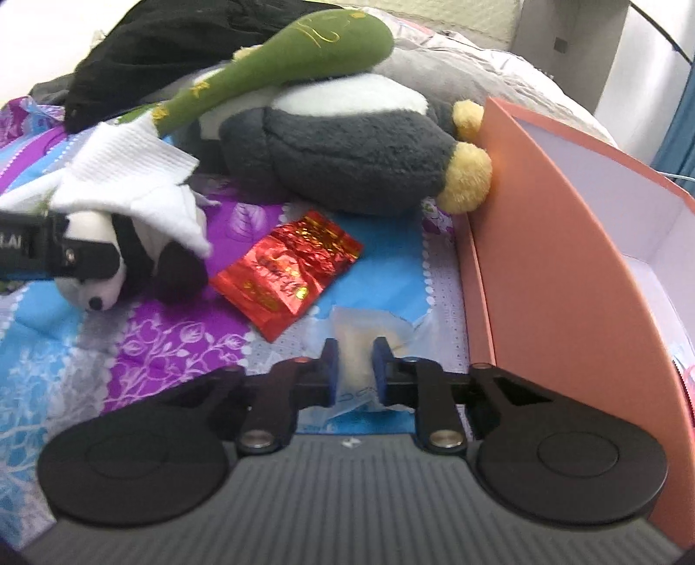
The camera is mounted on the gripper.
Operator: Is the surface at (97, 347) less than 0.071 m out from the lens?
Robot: No.
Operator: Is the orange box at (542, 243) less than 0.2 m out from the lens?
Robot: Yes.
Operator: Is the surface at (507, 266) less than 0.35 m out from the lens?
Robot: Yes.
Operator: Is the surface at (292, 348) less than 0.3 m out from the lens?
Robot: Yes.
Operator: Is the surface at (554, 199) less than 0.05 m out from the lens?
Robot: No.
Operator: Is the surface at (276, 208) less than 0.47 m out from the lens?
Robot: Yes.
